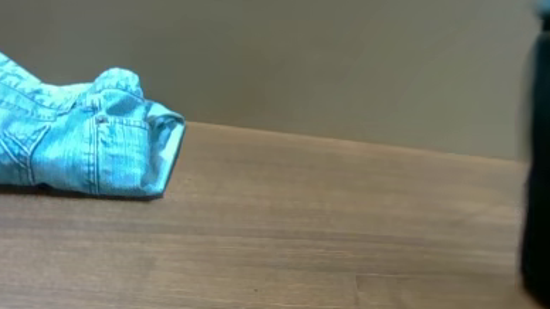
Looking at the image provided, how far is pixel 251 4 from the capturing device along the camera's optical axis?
1.784 ft

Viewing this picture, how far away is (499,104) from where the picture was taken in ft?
1.934

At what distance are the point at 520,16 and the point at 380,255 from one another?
13.91 inches

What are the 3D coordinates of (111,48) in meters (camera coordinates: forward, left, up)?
(0.578, 0.190, 0.123)

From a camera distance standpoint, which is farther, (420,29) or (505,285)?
(420,29)

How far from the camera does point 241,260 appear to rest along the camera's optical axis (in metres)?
0.380

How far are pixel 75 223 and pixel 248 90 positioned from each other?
27.2 cm

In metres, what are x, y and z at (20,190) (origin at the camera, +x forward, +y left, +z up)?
(0.436, 0.223, -0.033)

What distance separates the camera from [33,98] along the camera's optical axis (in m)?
0.502

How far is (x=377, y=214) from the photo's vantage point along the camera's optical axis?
18.22 inches

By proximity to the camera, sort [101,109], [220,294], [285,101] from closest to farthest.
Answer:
[220,294], [101,109], [285,101]

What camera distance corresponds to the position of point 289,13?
547 mm

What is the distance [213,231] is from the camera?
0.410 metres

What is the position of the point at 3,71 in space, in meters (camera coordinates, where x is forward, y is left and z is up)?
(0.535, 0.286, 0.087)

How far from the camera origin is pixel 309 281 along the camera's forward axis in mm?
363

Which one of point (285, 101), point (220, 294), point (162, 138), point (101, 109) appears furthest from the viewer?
point (285, 101)

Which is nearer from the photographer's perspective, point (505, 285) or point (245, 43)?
point (505, 285)

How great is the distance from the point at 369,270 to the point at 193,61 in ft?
1.111

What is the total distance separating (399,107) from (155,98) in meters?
0.312

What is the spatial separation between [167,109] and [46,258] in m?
0.284

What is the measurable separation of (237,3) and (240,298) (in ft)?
1.129

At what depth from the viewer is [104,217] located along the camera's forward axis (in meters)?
0.414
